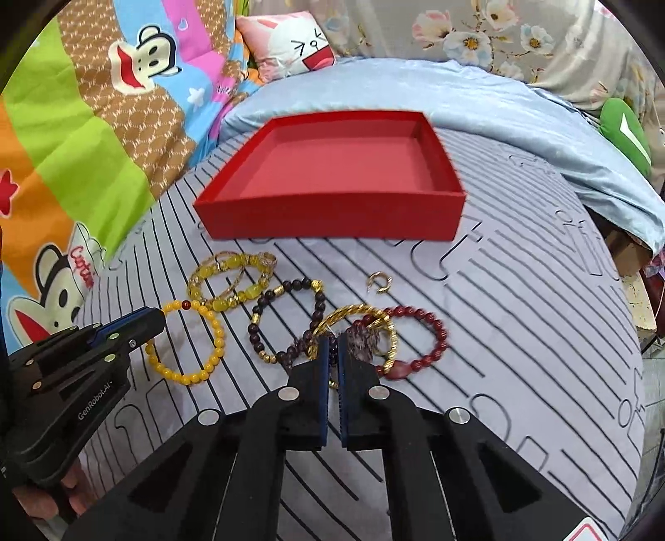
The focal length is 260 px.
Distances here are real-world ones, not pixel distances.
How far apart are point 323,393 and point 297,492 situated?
96 millimetres

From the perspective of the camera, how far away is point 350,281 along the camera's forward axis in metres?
0.203

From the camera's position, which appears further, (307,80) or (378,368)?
(307,80)

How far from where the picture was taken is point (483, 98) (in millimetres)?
446

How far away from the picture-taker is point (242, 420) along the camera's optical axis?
0.221 ft

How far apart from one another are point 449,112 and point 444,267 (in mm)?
359

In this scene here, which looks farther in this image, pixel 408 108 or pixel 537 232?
pixel 408 108

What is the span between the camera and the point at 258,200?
7.93 inches

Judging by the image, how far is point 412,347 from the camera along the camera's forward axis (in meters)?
0.165

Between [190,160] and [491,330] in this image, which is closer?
[491,330]

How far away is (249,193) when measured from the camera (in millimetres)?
299

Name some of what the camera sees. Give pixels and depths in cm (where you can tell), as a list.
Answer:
- small gold ring [379, 283]
- red bead bracelet [437, 333]
- open red box [332, 220]: 21.1 cm
- opaque yellow bead bracelet [216, 333]
- dark brown bead bracelet [253, 328]
- dark garnet small-bead bracelet [361, 337]

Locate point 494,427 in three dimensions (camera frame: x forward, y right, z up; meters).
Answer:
(0.120, 0.102, -0.094)

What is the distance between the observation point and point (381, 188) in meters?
0.271

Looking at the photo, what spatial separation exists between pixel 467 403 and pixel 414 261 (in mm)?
119

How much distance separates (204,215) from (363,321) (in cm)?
17.8

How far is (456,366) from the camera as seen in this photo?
5.92 inches

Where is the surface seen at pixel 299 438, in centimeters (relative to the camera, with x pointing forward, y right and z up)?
(6.4, -1.0, -4.6)
